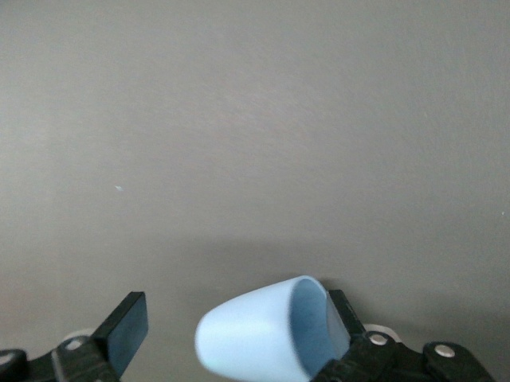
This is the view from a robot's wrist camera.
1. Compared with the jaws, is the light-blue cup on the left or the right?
Right
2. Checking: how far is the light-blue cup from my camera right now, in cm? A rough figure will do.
20cm
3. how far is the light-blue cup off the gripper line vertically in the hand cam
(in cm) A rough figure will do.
3cm down
